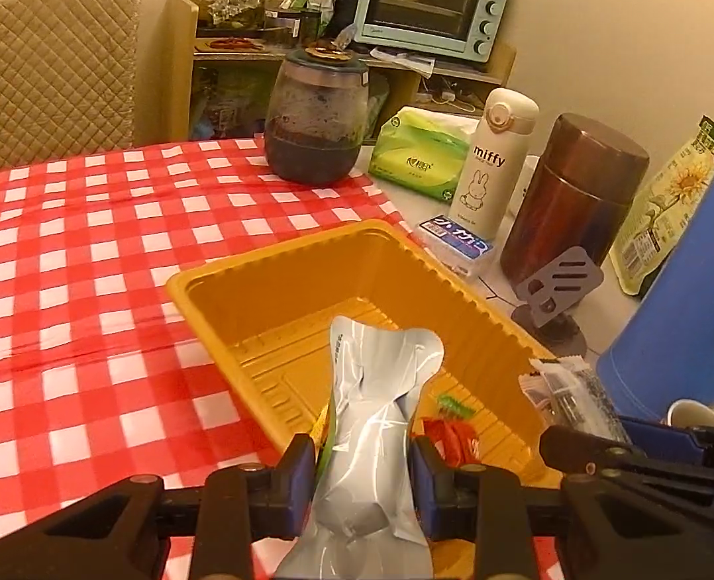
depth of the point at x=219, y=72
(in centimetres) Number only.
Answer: 129.7
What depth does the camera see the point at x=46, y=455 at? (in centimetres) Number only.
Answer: 26.8
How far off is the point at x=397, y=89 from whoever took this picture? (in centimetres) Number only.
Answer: 124.7
